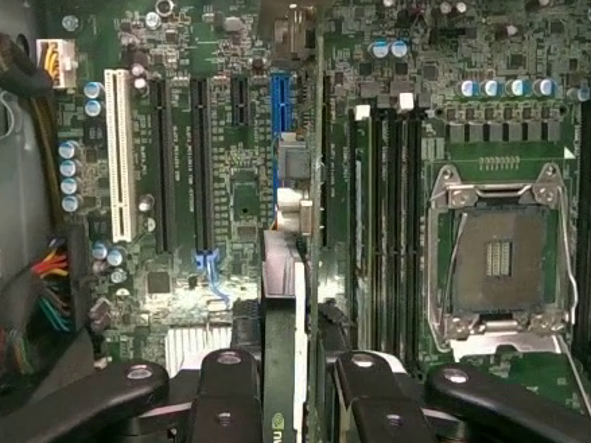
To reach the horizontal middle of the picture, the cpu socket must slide left.
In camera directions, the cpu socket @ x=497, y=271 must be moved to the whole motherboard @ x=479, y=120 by 1.3cm left, 8.1cm up and 0.7cm back.
